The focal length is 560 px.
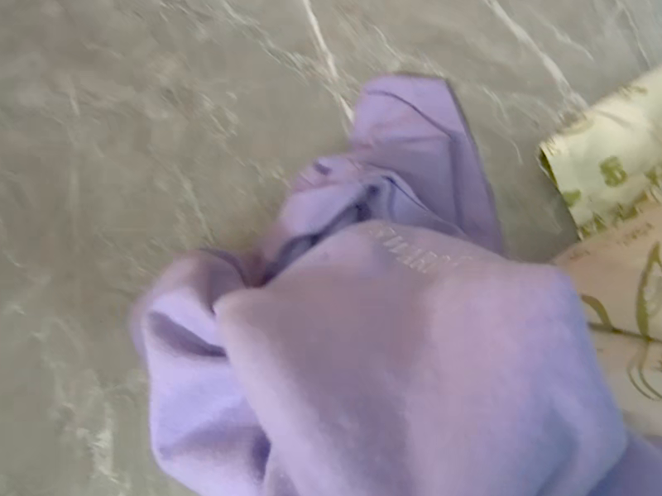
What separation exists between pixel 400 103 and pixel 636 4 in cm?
15.9

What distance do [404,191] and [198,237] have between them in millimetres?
162

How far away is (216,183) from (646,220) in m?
0.28

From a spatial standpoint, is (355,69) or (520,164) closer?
(520,164)

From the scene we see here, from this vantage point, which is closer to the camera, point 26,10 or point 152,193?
point 152,193

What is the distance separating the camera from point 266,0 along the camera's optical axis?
0.44 m

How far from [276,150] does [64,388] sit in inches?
7.75

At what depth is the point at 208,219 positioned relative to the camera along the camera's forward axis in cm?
39.8

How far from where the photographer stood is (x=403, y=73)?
369 mm

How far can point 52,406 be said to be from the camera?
1.321 feet

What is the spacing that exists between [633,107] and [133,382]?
0.34 metres

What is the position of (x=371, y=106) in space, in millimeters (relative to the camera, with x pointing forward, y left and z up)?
(363, -29, 86)

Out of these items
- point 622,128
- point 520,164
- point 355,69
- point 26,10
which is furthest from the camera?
point 26,10

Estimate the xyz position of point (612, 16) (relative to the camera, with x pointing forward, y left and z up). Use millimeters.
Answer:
(318, -175, 136)

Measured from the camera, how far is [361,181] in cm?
29.0

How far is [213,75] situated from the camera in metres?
0.44

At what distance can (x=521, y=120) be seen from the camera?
1.062 feet

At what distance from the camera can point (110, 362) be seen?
1.293 feet

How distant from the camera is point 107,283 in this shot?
1.363 feet

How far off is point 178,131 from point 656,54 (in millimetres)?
328

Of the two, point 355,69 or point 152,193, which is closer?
point 355,69

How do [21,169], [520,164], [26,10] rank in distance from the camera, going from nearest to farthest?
[520,164], [21,169], [26,10]

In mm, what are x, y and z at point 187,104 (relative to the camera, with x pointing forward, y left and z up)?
(438, 99, 99)
